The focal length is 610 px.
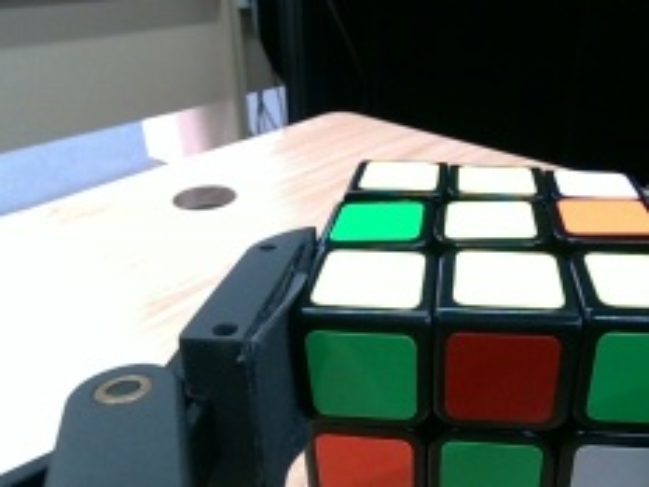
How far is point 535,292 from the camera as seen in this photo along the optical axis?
3.14 inches

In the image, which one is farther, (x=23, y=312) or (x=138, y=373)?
(x=23, y=312)

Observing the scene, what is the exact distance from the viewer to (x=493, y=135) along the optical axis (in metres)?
1.300

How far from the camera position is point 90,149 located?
2008 millimetres

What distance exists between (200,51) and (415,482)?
6.059ft

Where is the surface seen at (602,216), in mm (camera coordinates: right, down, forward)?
(46, -4, 94)

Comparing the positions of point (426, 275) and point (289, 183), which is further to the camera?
point (289, 183)

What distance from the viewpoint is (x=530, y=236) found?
0.091 meters

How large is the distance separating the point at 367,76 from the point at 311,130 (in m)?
0.915

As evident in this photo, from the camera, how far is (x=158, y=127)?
2.121 m

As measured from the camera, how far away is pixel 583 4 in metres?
1.055

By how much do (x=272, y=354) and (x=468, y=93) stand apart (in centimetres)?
131.5

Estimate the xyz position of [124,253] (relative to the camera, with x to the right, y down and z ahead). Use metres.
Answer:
(-0.129, 0.007, 0.428)

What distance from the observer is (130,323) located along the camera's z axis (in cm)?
35.6

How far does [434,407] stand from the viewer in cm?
8.4

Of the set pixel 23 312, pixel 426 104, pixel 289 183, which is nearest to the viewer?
pixel 23 312

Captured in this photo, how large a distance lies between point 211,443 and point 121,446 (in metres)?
0.014
